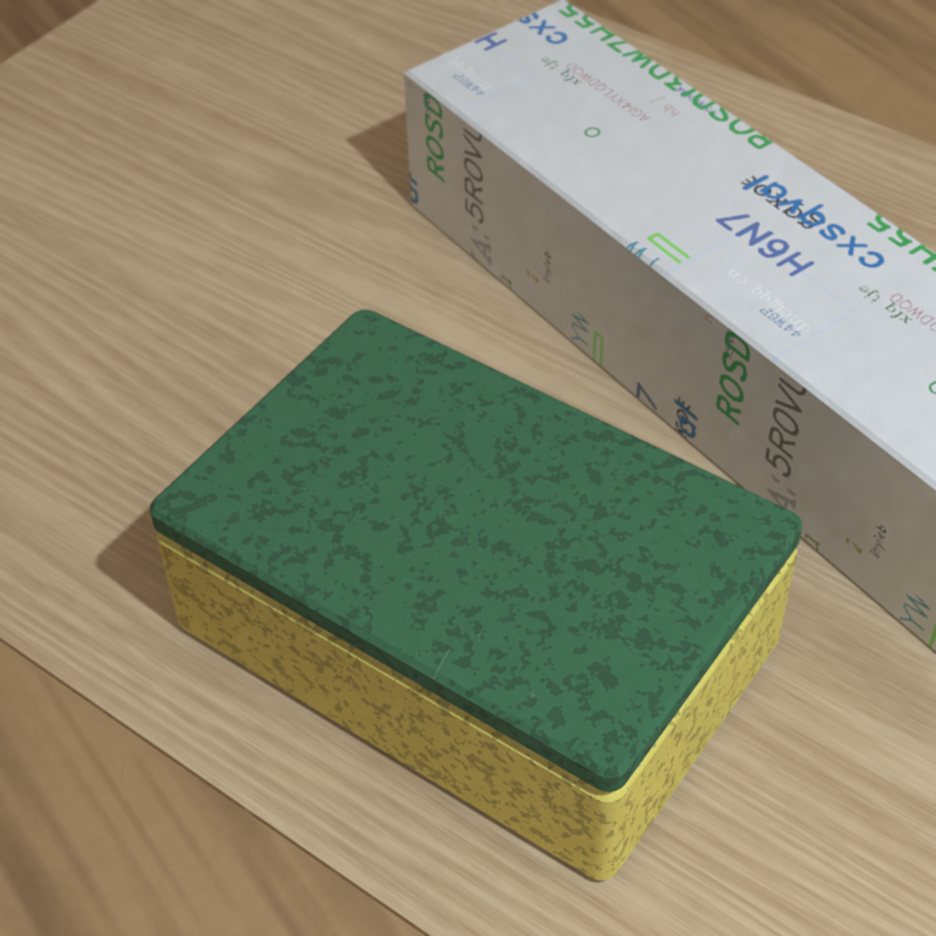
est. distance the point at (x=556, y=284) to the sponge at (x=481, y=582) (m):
0.099
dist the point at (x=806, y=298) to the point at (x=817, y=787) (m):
0.090
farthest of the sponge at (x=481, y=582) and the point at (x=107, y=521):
point at (x=107, y=521)
